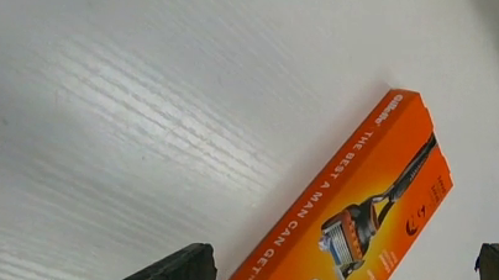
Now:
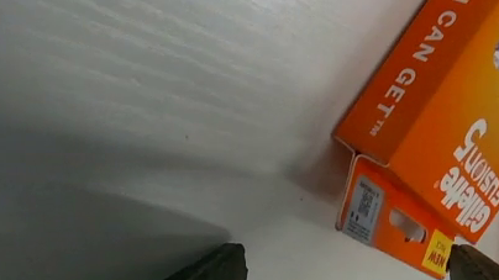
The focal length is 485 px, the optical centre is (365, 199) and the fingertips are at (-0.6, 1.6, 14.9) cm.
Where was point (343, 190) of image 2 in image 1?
out of view
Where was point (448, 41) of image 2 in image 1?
[292, 235]
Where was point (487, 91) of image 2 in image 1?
[317, 264]
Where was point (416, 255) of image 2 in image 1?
out of view
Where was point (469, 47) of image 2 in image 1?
[303, 239]
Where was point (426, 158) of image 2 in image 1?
out of view
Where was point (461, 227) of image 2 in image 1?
out of view
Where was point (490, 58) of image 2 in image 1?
[317, 245]
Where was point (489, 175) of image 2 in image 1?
out of view
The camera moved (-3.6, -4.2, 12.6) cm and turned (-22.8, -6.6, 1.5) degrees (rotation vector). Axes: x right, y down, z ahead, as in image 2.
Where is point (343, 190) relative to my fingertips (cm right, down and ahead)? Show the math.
Same point in image 1: out of view, so can't triangulate
Depth by eye ≈ 17.4 cm
Right of the camera = (x − centre x) × depth ÷ focal length = (343 − 365) × 17.4 ÷ 485 = -0.8 cm
Down from the camera = (y − centre y) × depth ÷ focal length = (190 − 199) × 17.4 ÷ 485 = -0.3 cm
Offset = (right, down, depth) − fingertips = (-0.8, -0.3, 17.4) − (-0.6, 1.6, 14.9) = (-0.2, -1.9, 2.5) cm
Is that point where the fingertips would close? no
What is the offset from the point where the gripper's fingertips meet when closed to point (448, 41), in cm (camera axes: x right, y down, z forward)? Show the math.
Same point in image 1: (292, 235)
Lens distortion: small
Corrected for the turn = (292, 235) rotated by (22.8, 6.6, -1.5) degrees = (345, 38)
Shift in x = 345 − 448 = -103 px
Pixels from centre = 345 − 365 = -20 px
Depth = (focal length × move right − pixels from centre × move ahead) ÷ shift = (485 × (-3.6) − (-20) × 12.6) ÷ (-103) = (-1746 − (-252)) ÷ (-103) = -1494 ÷ (-103) = 14.5 cm
Right of the camera = (x − centre x) × depth ÷ focal length = (448 − 365) × 14.5 ÷ 485 = 2.5 cm
Down from the camera = (y − centre y) × depth ÷ focal length = (41 − 199) × 14.5 ÷ 485 = -4.7 cm
Offset = (right, down, depth) − fingertips = (2.5, -4.7, 14.5) − (-0.6, 1.6, 14.9) = (3.1, -6.3, -0.4) cm
Is that point where the fingertips would close? no
